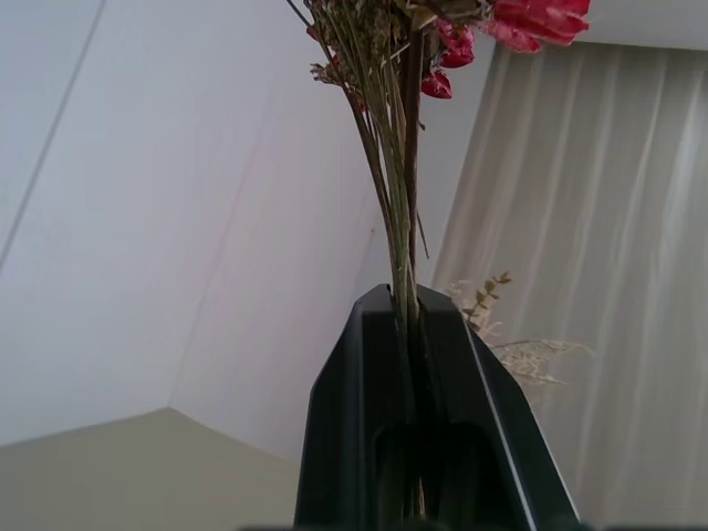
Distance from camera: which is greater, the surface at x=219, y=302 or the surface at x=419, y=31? surface at x=219, y=302
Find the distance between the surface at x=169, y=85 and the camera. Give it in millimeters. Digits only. 640
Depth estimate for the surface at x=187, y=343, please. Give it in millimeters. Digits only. 856
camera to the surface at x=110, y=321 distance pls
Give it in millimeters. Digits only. 660
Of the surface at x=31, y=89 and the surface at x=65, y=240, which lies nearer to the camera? surface at x=31, y=89
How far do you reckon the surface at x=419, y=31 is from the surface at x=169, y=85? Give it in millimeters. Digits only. 664
